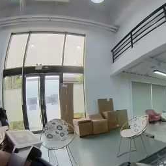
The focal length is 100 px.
Of the point at 55,123 and the point at 58,48, the more distant from the viewpoint is the point at 58,48.
In camera coordinates, the point at 140,131 has a depth of 4.0 ft.
Along the camera's viewing axis, the point at 84,56 is 15.1 ft out.
Given the point at 74,101 and the point at 141,45, the farther one from the lens is the point at 74,101.
From the point at 141,45 to the point at 146,84 it is 10.4 ft.
